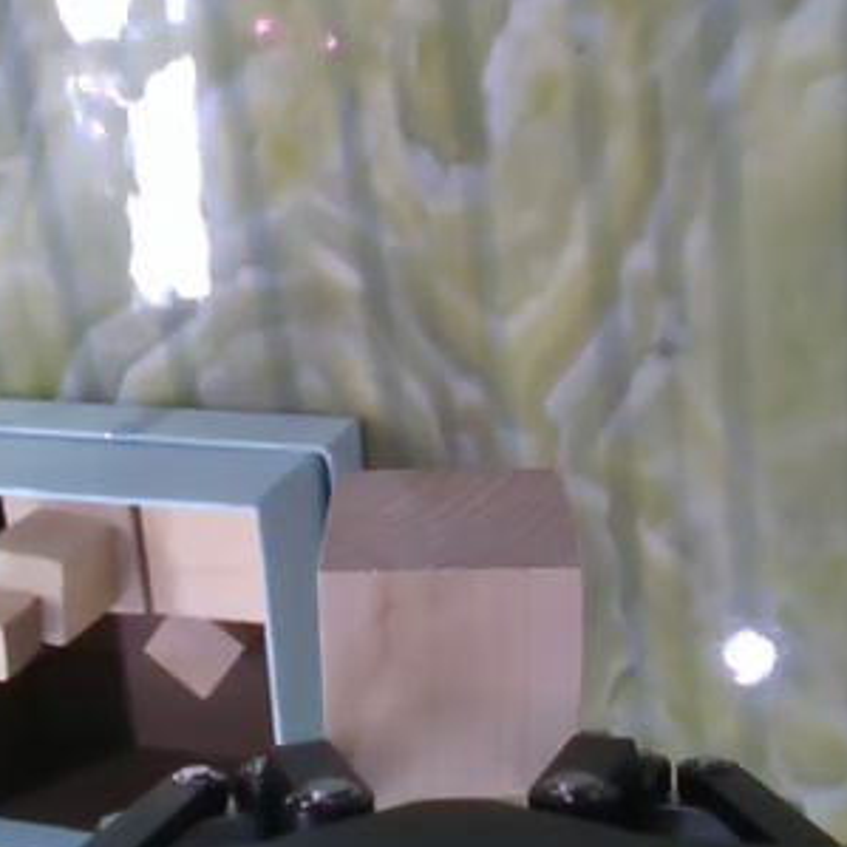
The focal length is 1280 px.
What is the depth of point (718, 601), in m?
0.44
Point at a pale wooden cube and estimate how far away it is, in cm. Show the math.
Position in the image: (49, 556)
Opposite edges: (12, 526), (108, 610)
Span in pixels = √((108 − 12)² + (610 − 526)²) = 128 px
Physical span ≈ 4.1 cm
Depth = focal length × physical span ÷ span in pixels = 1280 × 4.1 ÷ 128 = 41.0 cm
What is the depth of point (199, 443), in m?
0.44
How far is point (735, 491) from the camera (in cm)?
42.6
